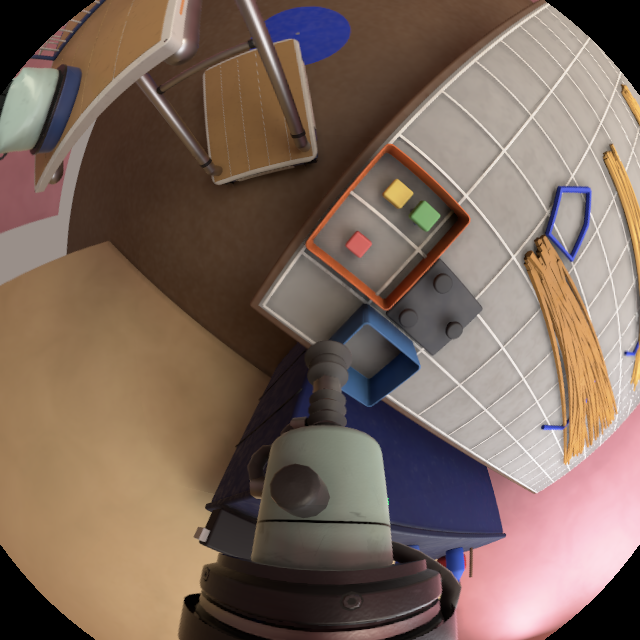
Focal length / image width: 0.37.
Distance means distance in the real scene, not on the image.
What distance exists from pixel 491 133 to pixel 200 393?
1483mm

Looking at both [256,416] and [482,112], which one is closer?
[482,112]

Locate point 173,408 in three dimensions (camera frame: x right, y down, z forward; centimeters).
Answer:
(-72.0, 43.5, 94.7)

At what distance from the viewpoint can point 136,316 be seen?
1.122 metres

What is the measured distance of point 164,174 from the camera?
1021 mm

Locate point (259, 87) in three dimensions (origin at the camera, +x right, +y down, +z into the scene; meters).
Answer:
(-0.272, -1.046, 0.664)

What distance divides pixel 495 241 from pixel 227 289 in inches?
50.95

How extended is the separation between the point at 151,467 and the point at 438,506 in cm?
115.3

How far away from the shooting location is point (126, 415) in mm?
747

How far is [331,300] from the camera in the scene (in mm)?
450

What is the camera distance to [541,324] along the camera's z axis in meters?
0.384

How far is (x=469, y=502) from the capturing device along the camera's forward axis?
0.703 metres

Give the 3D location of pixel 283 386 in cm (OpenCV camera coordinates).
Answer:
(-14.6, 26.6, 91.0)

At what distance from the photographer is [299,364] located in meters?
0.924

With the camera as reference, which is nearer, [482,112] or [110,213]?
[482,112]

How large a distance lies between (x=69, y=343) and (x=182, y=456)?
32.30 inches

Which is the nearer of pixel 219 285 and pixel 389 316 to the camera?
pixel 389 316

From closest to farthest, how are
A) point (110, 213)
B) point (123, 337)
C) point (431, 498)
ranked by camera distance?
point (431, 498) < point (123, 337) < point (110, 213)

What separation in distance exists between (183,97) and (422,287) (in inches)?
65.52

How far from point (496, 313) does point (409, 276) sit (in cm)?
22.1

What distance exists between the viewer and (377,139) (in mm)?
309

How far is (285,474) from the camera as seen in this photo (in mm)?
44

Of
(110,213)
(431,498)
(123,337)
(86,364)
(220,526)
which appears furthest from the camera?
(110,213)
